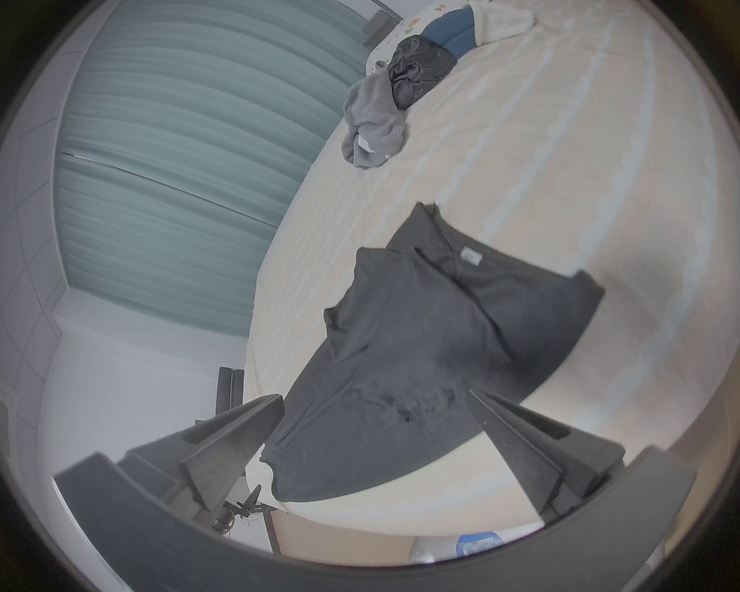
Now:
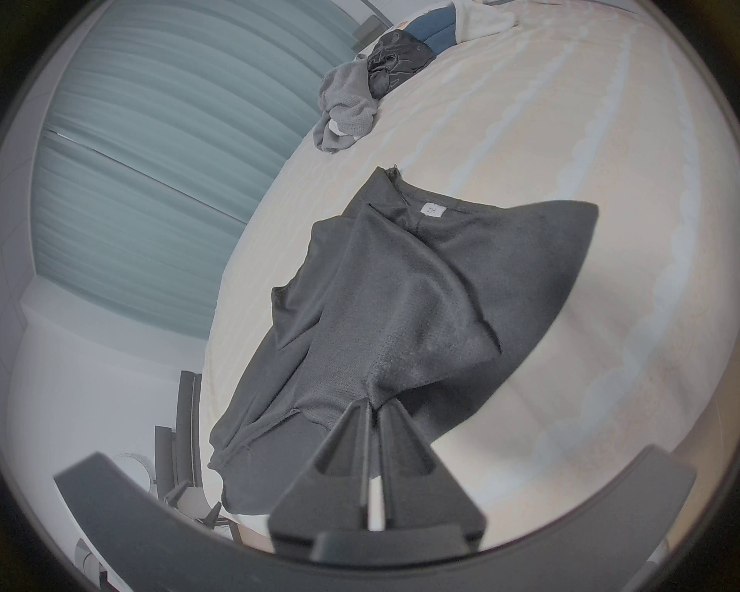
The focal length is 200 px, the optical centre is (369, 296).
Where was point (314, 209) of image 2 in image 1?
[354, 230]
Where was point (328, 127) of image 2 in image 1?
[358, 143]
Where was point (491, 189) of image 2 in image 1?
[522, 242]
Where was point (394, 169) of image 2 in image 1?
[434, 206]
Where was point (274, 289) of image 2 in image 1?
[326, 310]
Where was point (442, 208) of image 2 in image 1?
[479, 256]
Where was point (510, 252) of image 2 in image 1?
[532, 309]
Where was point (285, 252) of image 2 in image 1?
[328, 269]
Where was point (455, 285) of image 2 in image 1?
[489, 334]
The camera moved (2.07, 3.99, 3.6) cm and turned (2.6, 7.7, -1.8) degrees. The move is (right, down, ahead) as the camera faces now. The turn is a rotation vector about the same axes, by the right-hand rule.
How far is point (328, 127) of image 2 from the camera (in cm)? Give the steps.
Match in image 1: (358, 143)
Lens distortion: too large to triangulate
Estimated depth ≈ 33.3 cm
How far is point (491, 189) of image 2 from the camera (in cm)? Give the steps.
Match in image 1: (522, 242)
Lens distortion: too large to triangulate
Estimated depth ≈ 11.2 cm
